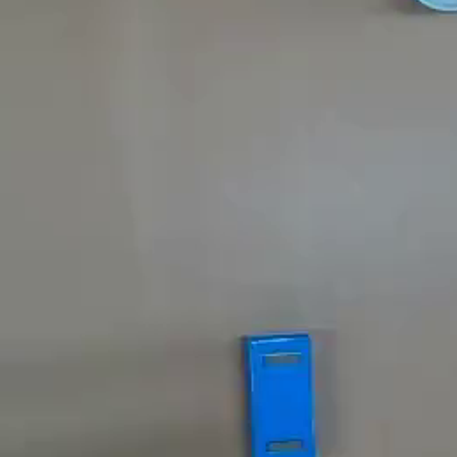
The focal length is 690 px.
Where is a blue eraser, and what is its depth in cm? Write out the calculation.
Position in the image: (277, 358)
Edges: (248, 401), (312, 398)
Apparent size = √((312 − 248)² + (401 − 398)²) = 64 px
True size ≈ 5.2 cm
Depth = focal length × true size / apparent size = 690 × 5.2 / 64 = 56.1 cm
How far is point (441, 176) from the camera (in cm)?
59.7
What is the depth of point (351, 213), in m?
0.595
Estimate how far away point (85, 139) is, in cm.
58.7
